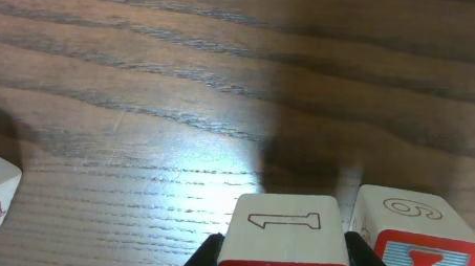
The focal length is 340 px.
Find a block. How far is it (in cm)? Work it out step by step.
Position in the image: (284, 256)
Opposite edges: (218, 260), (348, 260)
Apparent span = 348 - 218 = 130 px
Physical span ≈ 2.9 cm
Depth = focal length × physical span / apparent span = 340 × 2.9 / 130 = 7.6 cm
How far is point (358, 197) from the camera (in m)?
0.116
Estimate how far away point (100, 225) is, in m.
0.130
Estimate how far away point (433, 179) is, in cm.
11.6
